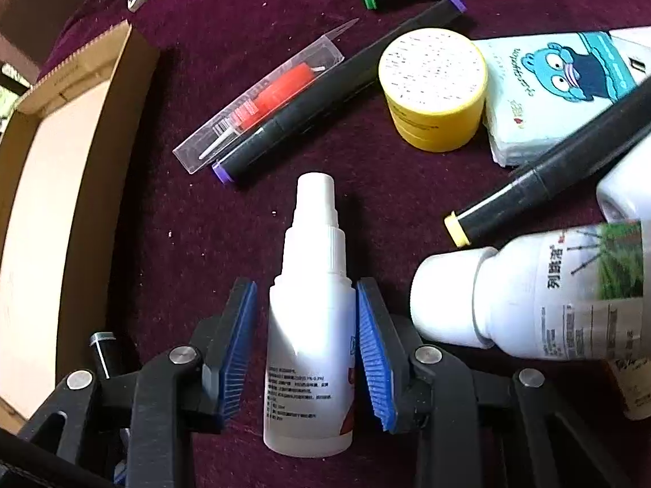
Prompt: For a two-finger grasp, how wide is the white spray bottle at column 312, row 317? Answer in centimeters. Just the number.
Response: 3

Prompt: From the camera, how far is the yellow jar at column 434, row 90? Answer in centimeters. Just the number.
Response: 11

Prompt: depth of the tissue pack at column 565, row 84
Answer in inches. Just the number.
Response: 4

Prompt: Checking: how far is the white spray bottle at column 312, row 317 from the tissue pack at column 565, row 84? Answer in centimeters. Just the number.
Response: 12

